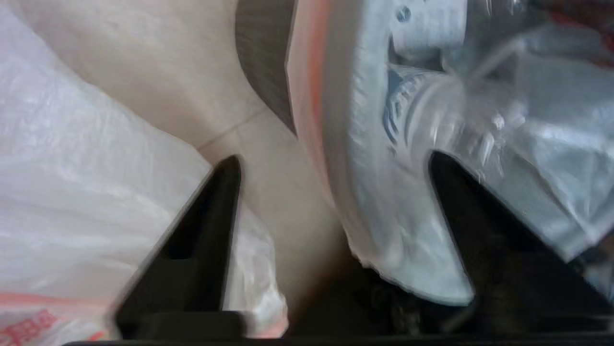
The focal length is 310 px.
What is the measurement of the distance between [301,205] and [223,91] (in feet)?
0.665

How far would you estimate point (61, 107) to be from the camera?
0.606 feet

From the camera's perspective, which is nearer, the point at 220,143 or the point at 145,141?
the point at 145,141

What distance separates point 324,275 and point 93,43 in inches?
16.91

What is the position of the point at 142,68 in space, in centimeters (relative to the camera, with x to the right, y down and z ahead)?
(-17.2, -11.3, 32.6)

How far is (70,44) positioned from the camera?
29.5cm

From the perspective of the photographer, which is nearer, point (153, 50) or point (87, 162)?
point (87, 162)

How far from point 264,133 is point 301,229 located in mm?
163

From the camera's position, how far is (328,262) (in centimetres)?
50.5

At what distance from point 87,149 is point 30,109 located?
0.111 feet

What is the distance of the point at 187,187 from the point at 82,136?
7.8 cm

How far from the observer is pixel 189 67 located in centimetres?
33.9

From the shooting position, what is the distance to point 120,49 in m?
0.312

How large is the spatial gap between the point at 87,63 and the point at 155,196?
184mm

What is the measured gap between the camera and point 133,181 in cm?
21.4

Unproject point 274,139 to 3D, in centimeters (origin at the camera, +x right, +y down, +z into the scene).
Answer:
(-4.3, -5.0, 42.4)

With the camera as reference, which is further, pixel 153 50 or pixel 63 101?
pixel 153 50

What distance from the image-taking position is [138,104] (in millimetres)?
336

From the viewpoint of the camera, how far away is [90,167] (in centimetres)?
19.8

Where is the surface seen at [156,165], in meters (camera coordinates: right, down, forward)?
(-0.110, -0.008, 0.229)

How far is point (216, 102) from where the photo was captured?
364mm
